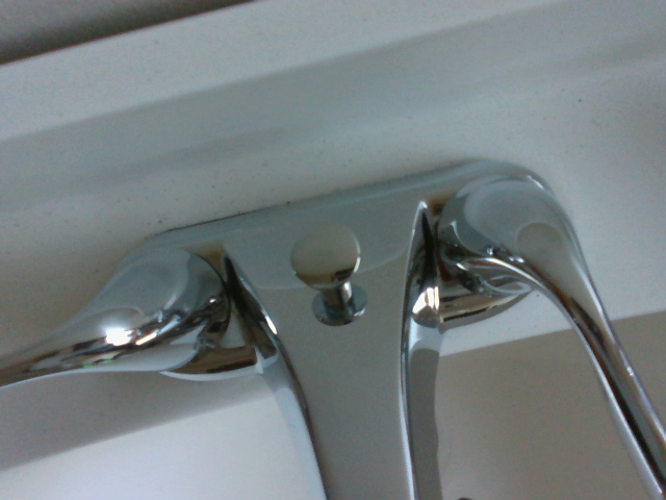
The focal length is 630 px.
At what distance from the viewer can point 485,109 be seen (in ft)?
0.69

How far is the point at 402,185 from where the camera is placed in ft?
0.66

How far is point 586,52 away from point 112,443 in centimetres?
20.4

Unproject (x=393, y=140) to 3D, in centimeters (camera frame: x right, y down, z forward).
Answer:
(2.0, -3.5, 21.2)

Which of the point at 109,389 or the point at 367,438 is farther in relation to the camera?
the point at 109,389

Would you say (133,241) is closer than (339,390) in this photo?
No

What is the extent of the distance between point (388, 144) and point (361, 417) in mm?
95

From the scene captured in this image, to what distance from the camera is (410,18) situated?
0.15 metres

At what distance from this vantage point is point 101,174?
0.672 ft

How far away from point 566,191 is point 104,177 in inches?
5.99

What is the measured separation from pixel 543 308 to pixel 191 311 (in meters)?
0.12

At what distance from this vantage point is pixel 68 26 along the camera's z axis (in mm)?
216

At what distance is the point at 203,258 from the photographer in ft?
0.62

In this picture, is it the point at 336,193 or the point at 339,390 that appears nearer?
the point at 339,390

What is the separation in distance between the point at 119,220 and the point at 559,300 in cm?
14.3

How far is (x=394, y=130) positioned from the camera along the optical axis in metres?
0.21

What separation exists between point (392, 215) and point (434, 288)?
25 mm

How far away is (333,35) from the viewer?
0.510 ft

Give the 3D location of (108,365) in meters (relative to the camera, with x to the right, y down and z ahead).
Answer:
(-0.056, 0.030, 0.158)

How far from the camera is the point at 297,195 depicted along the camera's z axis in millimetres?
213

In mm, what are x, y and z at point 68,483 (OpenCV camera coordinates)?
(-91, 82, 219)
